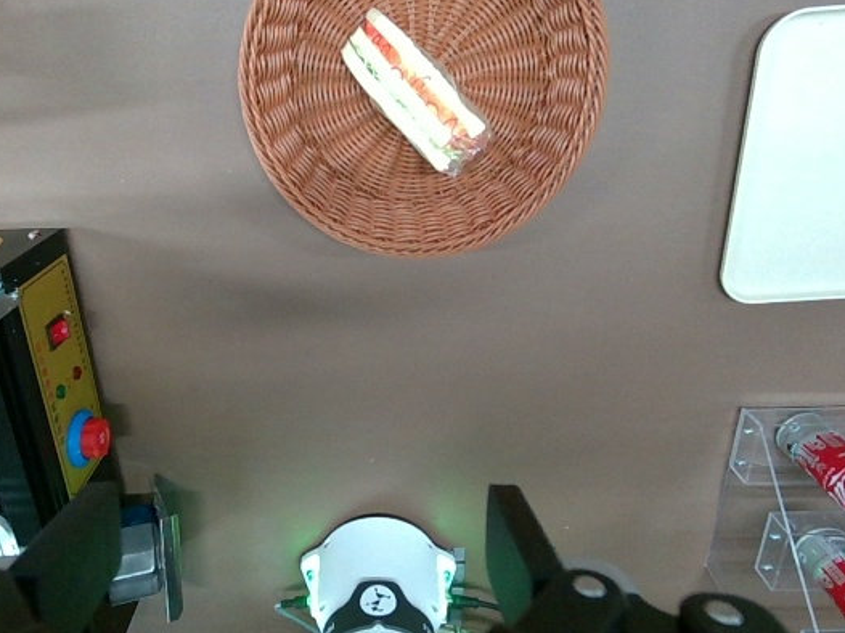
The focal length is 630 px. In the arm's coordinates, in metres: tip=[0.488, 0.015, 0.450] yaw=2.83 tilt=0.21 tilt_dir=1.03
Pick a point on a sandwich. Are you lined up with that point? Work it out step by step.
Sandwich: pixel (412, 90)
Going straight down, the gripper lands at: (360, 178)
Error right in the picture: about 0.041 m
Error up in the picture: about 0.081 m
Picture right, in the arm's axes = (cos(yaw), sin(yaw)) = (cos(2.83), sin(2.83)) = (-0.952, 0.307)
Picture up, in the arm's axes = (-sin(yaw), cos(yaw)) = (-0.307, -0.952)
Move = error right * picture right + error up * picture up = 0.041 * (-0.952, 0.307) + 0.081 * (-0.307, -0.952) = (-0.064, -0.065) m
Goal = tip + move = (0.488, 0.015) + (-0.064, -0.065) = (0.424, -0.050) m
Length of the move = sqrt((-0.064)^2 + (-0.065)^2) = 0.091 m
Lined up (within 0.02 m)? 0.091 >= 0.02, so no
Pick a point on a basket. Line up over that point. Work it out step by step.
Basket: pixel (317, 172)
Going straight down, the gripper lands at: (360, 178)
Error right in the picture: about -0.038 m
Error up in the picture: about 0.007 m
Picture right, in the arm's axes = (cos(yaw), sin(yaw)) = (cos(2.83), sin(2.83)) = (-0.952, 0.307)
Picture up, in the arm's axes = (-sin(yaw), cos(yaw)) = (-0.307, -0.952)
Move = error right * picture right + error up * picture up = -0.038 * (-0.952, 0.307) + 0.007 * (-0.307, -0.952) = (0.034, -0.018) m
Goal = tip + move = (0.488, 0.015) + (0.034, -0.018) = (0.522, -0.003) m
Length of the move = sqrt(0.034^2 + (-0.018)^2) = 0.038 m
Lined up before the move (within 0.02 m)? 0.038 >= 0.02, so no
